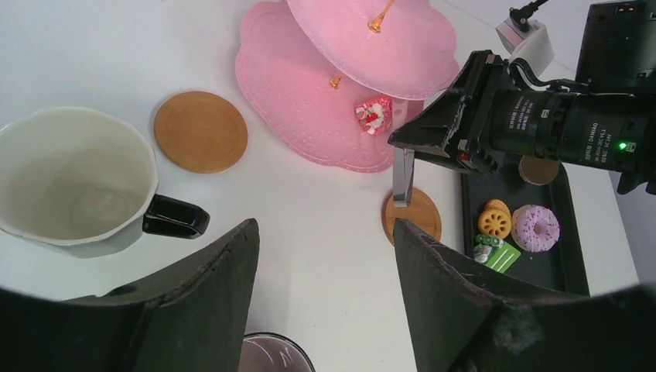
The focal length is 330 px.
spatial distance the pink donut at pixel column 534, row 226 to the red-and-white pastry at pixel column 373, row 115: 11in
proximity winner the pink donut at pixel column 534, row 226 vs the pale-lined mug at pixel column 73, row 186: The pale-lined mug
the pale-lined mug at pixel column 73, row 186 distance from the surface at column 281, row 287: 8in
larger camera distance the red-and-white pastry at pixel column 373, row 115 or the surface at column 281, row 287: The red-and-white pastry at pixel column 373, row 115
